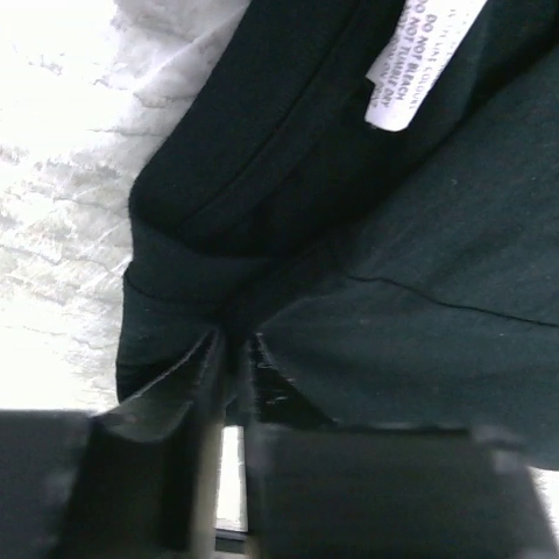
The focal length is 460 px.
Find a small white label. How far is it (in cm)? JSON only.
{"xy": [433, 26], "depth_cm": 7.8}
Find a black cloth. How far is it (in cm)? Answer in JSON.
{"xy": [429, 273], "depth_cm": 13.5}
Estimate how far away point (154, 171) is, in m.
0.109
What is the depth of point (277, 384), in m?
0.095
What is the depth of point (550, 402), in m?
0.196
